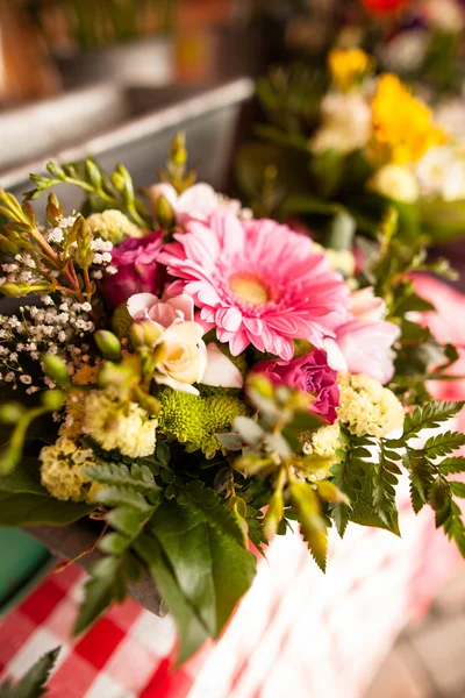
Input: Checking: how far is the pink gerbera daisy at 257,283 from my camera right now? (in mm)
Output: around 405 millimeters
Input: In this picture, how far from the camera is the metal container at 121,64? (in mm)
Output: around 1045 millimeters
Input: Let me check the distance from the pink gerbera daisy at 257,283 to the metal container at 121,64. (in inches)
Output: around 29.9 inches
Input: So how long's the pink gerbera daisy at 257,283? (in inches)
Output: around 4.1 inches
